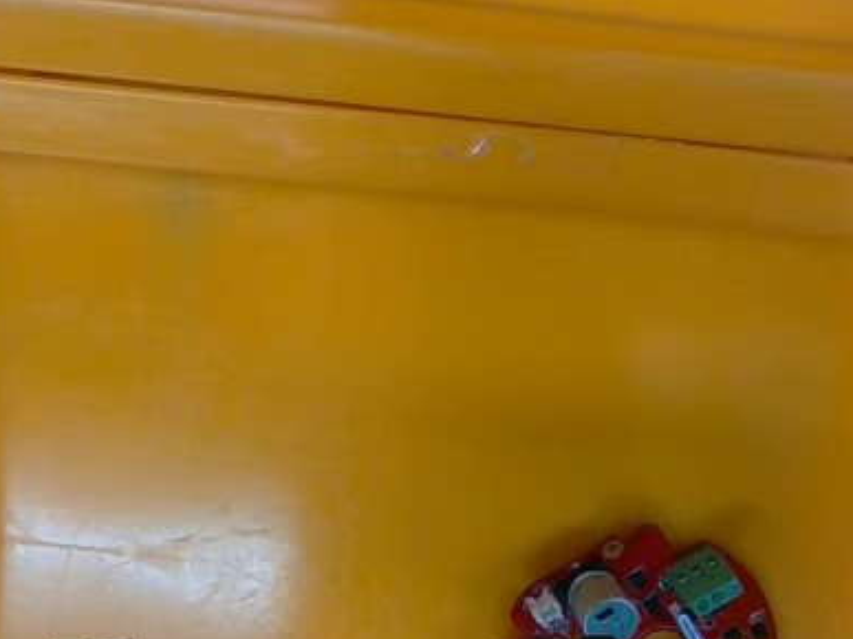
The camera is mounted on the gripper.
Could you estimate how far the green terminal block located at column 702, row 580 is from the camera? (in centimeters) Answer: 25.0cm
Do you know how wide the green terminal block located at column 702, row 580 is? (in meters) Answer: 0.017m
